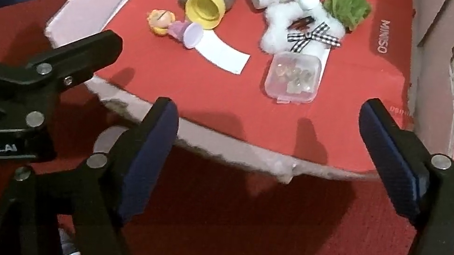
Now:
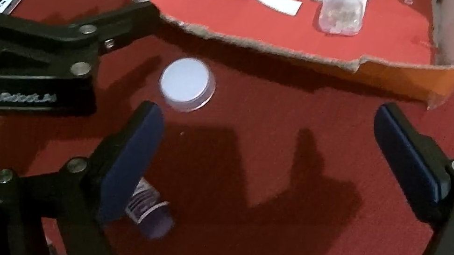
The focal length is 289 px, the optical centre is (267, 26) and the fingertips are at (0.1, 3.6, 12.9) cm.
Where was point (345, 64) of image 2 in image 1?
[277, 173]
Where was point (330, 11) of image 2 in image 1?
[282, 69]
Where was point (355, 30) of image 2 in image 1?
[310, 95]
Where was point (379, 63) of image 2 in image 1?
[319, 174]
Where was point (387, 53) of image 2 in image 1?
[345, 131]
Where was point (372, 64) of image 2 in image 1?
[307, 176]
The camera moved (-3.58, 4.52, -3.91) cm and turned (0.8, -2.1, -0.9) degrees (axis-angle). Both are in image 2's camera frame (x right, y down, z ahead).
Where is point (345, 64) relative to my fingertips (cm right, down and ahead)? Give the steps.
Match in image 1: (277, 173)
Lens distortion: too large to triangulate
Depth by eye ≈ 15.0 cm
Right of the camera ≈ 4.2 cm
Down from the camera ≈ 2.0 cm
Offset = (right, down, depth) - fingertips = (4.2, 2.0, 15.0) - (0.1, 3.6, 12.9) = (4.1, -1.6, 2.1) cm
If I closed now, would that point be between the fingertips? no
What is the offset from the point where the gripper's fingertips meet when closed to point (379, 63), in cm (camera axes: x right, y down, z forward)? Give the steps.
Match in image 1: (319, 174)
Lens distortion: too large to triangulate
Depth by eye ≈ 14.7 cm
Right of the camera ≈ 6.1 cm
Down from the camera ≈ 2.0 cm
Offset = (right, down, depth) - fingertips = (6.1, 2.0, 14.7) - (0.1, 3.6, 12.9) = (6.0, -1.6, 1.8) cm
If I closed now, would that point be between the fingertips? no
